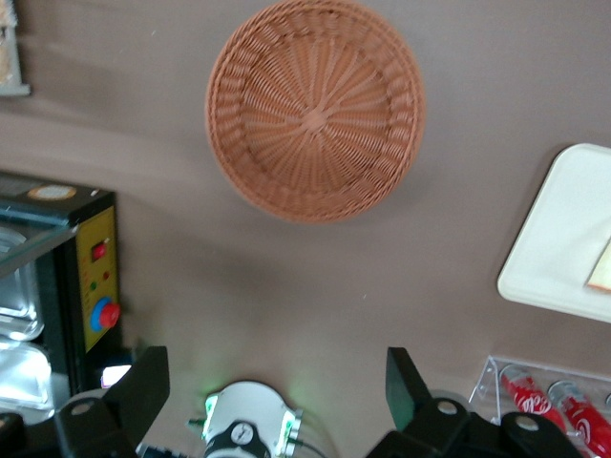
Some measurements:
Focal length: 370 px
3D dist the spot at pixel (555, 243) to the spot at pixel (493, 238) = 3.8 in
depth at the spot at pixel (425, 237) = 23.7 in
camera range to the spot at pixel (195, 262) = 25.7 in
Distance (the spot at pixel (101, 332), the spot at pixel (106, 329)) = 0.5 in
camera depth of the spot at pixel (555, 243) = 23.1 in
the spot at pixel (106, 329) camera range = 25.4 in
